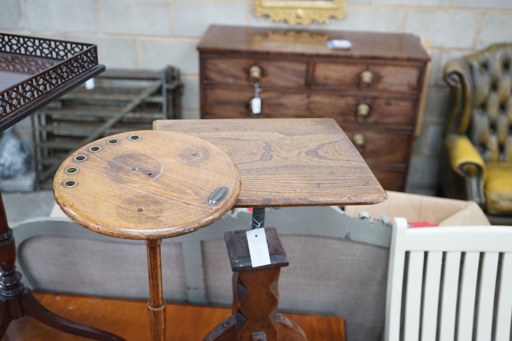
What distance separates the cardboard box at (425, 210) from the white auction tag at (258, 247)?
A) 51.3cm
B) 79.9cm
B
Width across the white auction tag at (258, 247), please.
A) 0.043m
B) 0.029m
A
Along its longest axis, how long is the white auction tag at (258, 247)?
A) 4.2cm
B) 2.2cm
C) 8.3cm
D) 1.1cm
C
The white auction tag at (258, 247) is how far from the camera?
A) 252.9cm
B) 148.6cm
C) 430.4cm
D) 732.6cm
B
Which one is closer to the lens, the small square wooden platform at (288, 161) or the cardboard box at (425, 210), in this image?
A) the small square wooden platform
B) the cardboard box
A
